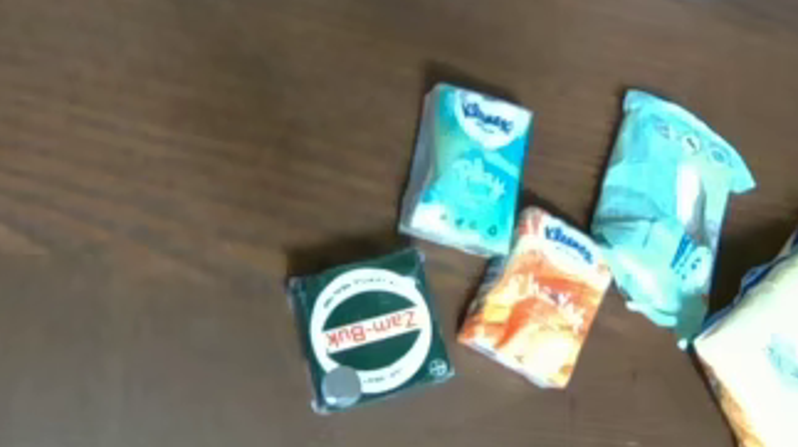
Question: What is the direct line distance between the tissue packet @ <465, 179> and the snack bag @ <542, 295>?
A: 6cm B: 4cm
Answer: A: 6cm

Question: How wide is the snack bag @ <542, 295>, for grasping purposes?
A: 3cm B: 1cm C: 2cm D: 5cm
Answer: D: 5cm

Question: the tissue packet @ <465, 179> broader than 3cm
A: Yes B: No
Answer: A: Yes

Question: What's the span of the tissue packet @ <465, 179> along its longest direction?
A: 2cm B: 15cm C: 8cm D: 4cm
Answer: C: 8cm

Question: What's the depth of the tissue packet @ <465, 179> in this frame?
A: 38cm B: 130cm C: 70cm D: 20cm
Answer: A: 38cm

